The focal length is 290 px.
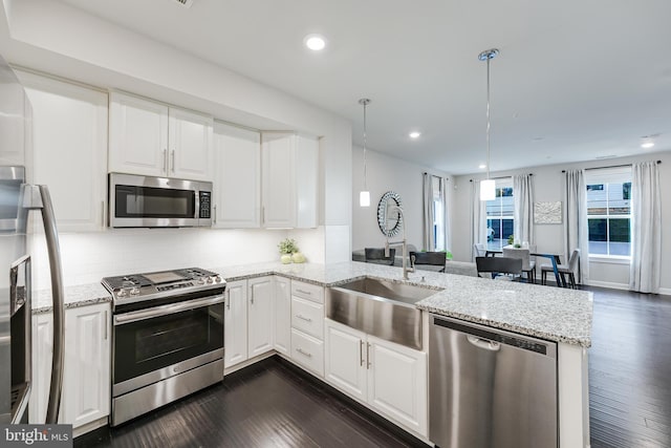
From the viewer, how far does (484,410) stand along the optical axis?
5.09 feet

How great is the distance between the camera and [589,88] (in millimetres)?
2900

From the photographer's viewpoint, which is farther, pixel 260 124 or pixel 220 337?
pixel 260 124

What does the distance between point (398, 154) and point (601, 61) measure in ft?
12.1

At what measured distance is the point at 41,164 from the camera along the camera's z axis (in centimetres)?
196

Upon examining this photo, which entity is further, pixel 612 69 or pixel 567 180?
pixel 567 180

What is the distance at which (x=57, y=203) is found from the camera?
2.01 m

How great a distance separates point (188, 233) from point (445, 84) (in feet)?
9.75

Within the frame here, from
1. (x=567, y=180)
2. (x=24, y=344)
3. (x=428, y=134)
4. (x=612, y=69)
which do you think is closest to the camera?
(x=24, y=344)

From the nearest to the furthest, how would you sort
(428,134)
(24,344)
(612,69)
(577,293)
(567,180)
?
(24,344) → (577,293) → (612,69) → (428,134) → (567,180)

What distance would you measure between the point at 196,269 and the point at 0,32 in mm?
2002

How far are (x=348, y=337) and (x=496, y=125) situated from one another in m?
3.55

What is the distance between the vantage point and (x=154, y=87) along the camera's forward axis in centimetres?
221

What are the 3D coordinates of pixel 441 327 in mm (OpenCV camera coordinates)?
(634, 619, 1734)

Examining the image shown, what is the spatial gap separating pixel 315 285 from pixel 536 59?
8.64ft

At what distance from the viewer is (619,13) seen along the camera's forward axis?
186 centimetres

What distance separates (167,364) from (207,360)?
1.03ft

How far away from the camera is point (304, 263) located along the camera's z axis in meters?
3.53

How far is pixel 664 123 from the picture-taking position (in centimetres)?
389

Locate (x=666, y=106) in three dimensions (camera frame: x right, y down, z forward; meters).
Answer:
(3.79, -1.34, 3.33)

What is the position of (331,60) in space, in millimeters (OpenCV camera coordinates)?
(-30, -1356, 2412)

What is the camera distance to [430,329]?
179 centimetres
